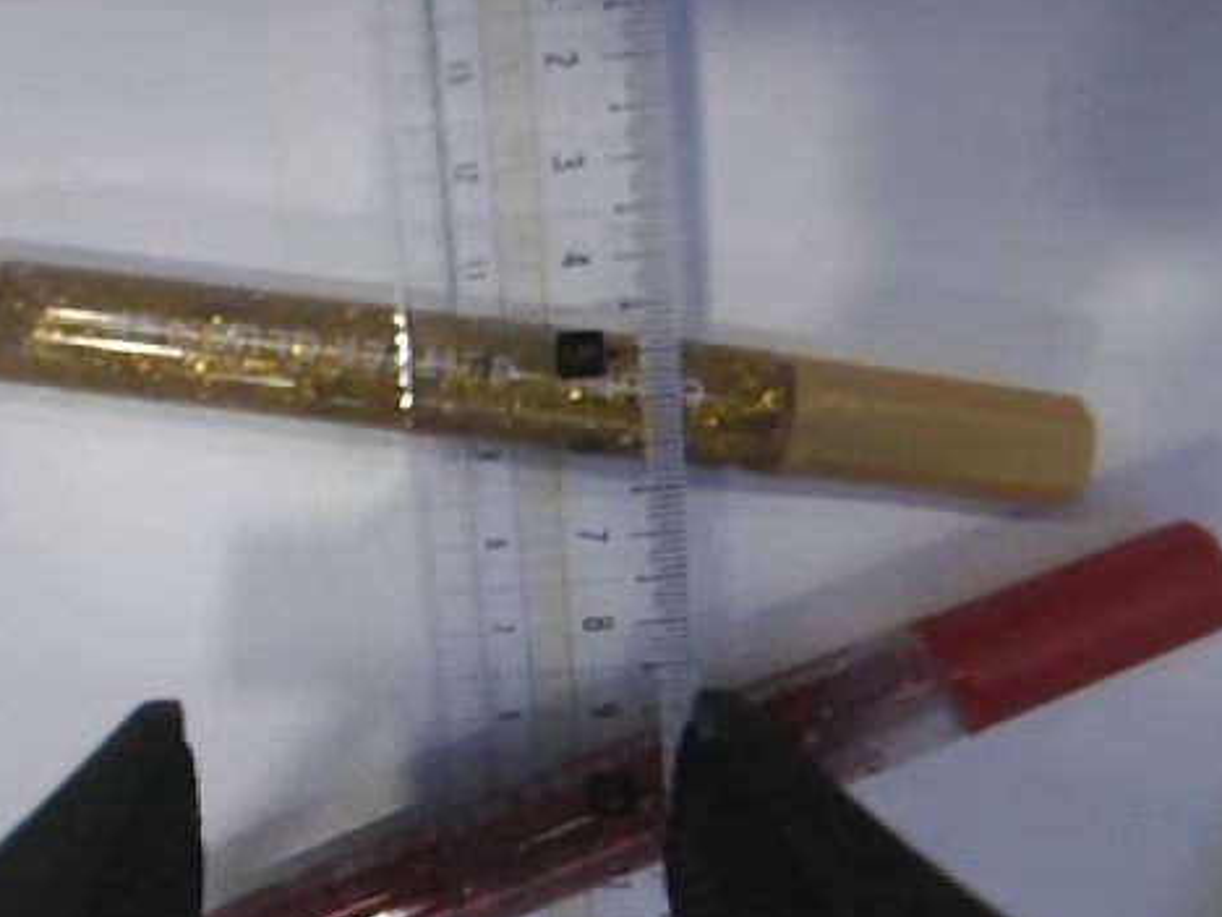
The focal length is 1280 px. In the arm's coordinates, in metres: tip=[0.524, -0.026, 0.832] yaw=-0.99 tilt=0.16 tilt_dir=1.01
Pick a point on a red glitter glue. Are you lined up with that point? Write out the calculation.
Red glitter glue: at (557, 837)
Where the gripper would land: (444, 585)
Gap right in the image ≈ 0.014 m
Gap up in the image ≈ -0.025 m
Image right, in the arm's axes = (cos(yaw), sin(yaw)) = (cos(-0.99), sin(-0.99)) = (0.549, -0.836)
Image up, in the arm's axes = (-sin(yaw), cos(yaw)) = (0.836, 0.549)
Move = gap right · image right + gap up · image up = 0.014 · (0.549, -0.836) + (-0.025) · (0.836, 0.549) = (-0.013, -0.025) m
Goal = tip + move = (0.524, -0.026) + (-0.013, -0.025) = (0.511, -0.051) m
Distance to move = √((-0.013)² + (-0.025)²) = 0.028 m
Lined up (within 0.02 m)? 0.028 ≥ 0.02, so no
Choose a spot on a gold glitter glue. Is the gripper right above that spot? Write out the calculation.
Gold glitter glue: at (489, 372)
Where the gripper would land: (444, 585)
Gap right in the image ≈ 0.005 m
Gap up in the image ≈ 0.028 m
Image right, in the arm's axes = (cos(yaw), sin(yaw)) = (cos(-0.99), sin(-0.99)) = (0.549, -0.836)
Image up, in the arm's axes = (-sin(yaw), cos(yaw)) = (0.836, 0.549)
Move = gap right · image right + gap up · image up = 0.005 · (0.549, -0.836) + 0.028 · (0.836, 0.549) = (0.026, 0.011) m
Goal = tip + move = (0.524, -0.026) + (0.026, 0.011) = (0.550, -0.015) m
Distance to move = √(0.026² + 0.011²) = 0.028 m
Lined up (within 0.02 m)? 0.028 ≥ 0.02, so no
